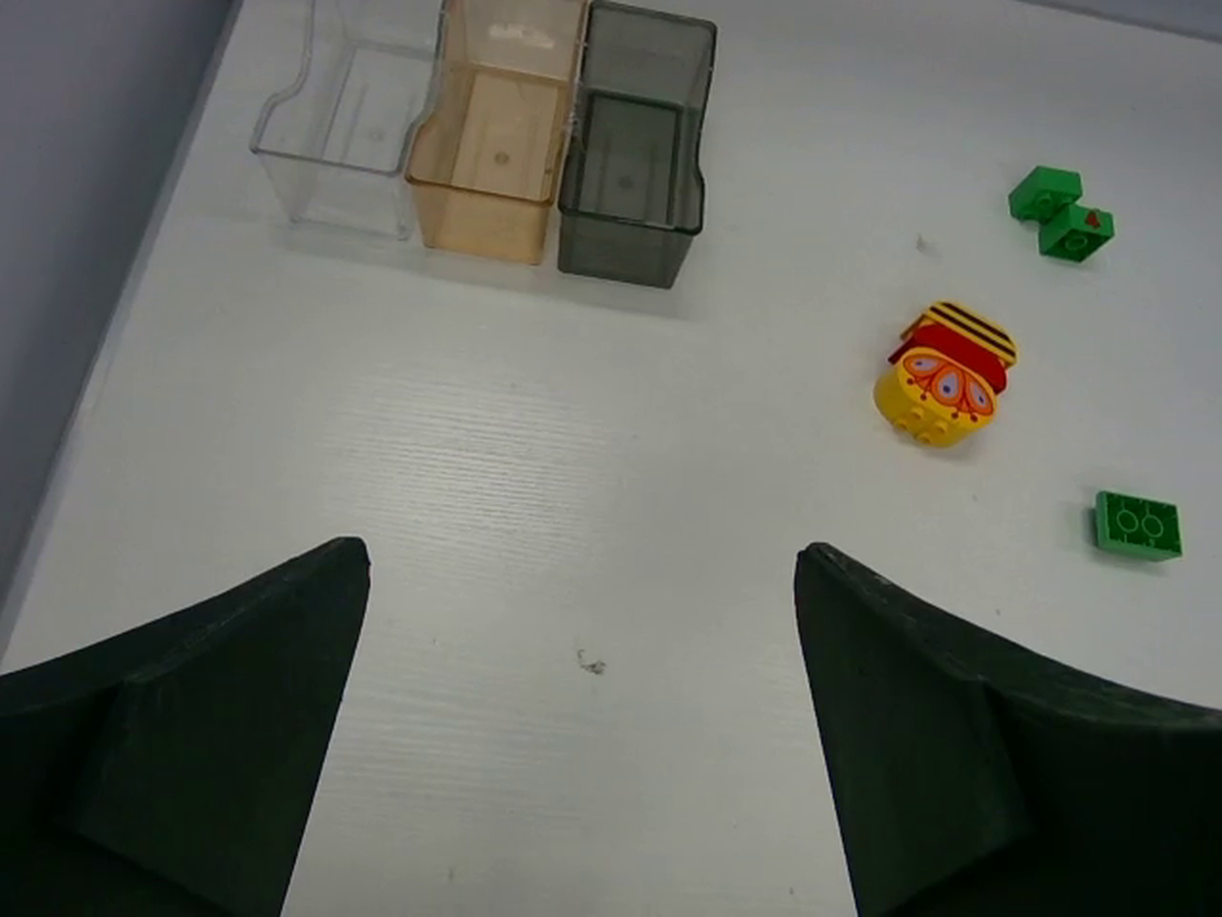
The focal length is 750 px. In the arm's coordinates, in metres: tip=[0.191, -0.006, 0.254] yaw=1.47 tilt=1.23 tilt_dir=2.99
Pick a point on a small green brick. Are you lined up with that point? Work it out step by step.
Small green brick: at (1135, 526)
Where the gripper would land, going straight down: (527, 667)
Gap right in the picture ≈ 0.346 m
Gap up in the picture ≈ 0.081 m
Picture right, in the arm's axes = (cos(yaw), sin(yaw)) = (cos(1.47), sin(1.47)) = (0.101, 0.995)
Picture up, in the arm's axes = (-sin(yaw), cos(yaw)) = (-0.995, 0.101)
Move = gap right · picture right + gap up · picture up = 0.346 · (0.101, 0.995) + 0.081 · (-0.995, 0.101) = (-0.046, 0.352) m
Target = tip + move = (0.191, -0.006) + (-0.046, 0.352) = (0.145, 0.346) m
Distance to move = √((-0.046)² + 0.352²) = 0.355 m
Lined up (within 0.02 m)? 0.355 ≥ 0.02, so no
